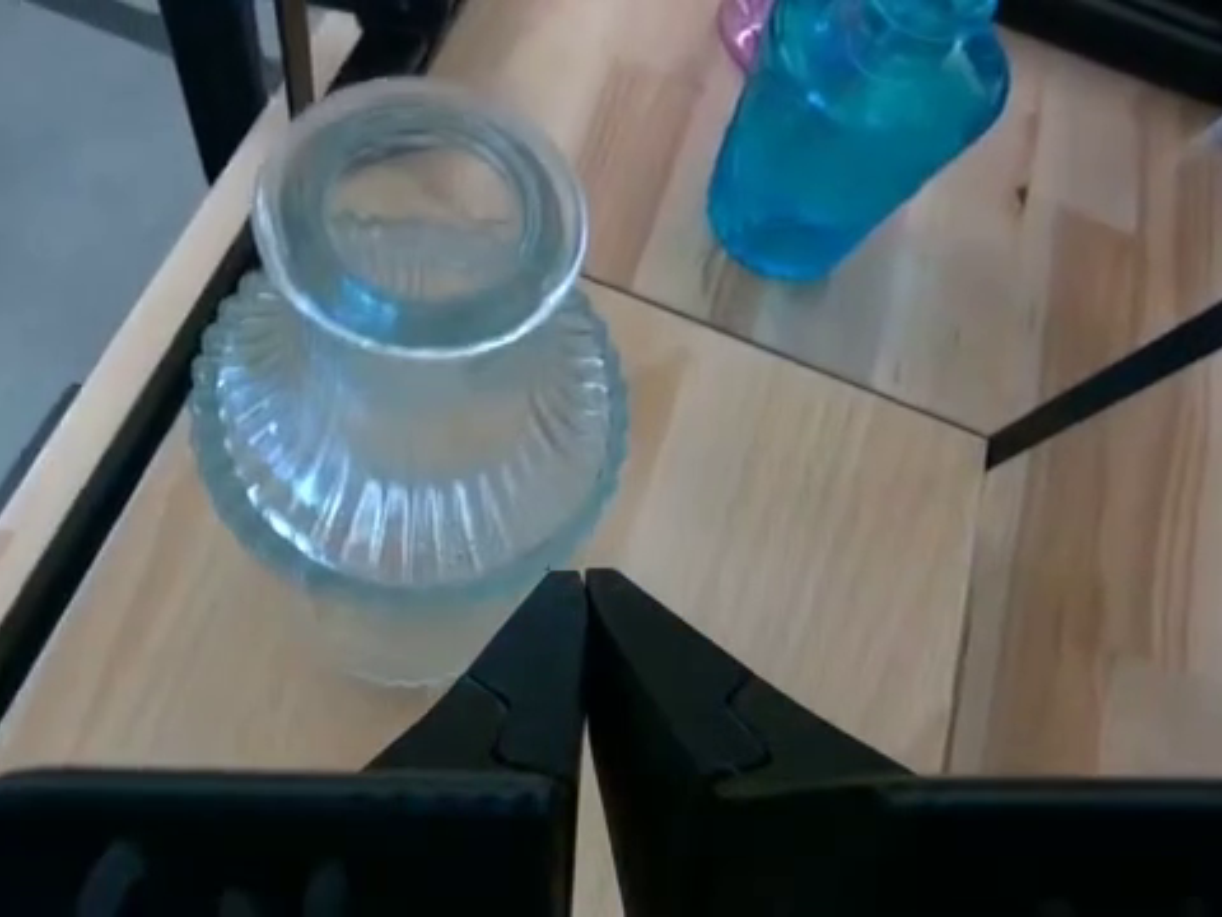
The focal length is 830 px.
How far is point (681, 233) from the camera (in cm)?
28.2
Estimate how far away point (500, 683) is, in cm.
7.2
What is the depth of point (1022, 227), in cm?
30.3
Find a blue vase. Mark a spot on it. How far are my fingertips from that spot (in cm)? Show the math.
Where the fingertips would meet: at (591, 610), depth ~ 11.0 cm
Blue vase: at (874, 98), depth ~ 22.2 cm
Ahead = object depth - fingertip depth = 22.2 - 11.0 = 11.2 cm
Right of the fingertips ~ 8.7 cm
Down from the fingertips ~ -11.9 cm
Distance = sqrt(ahead**2 + right**2 + down**2) = sqrt(11.2**2 + 8.7**2 + (-11.9)**2) = 18.5 cm
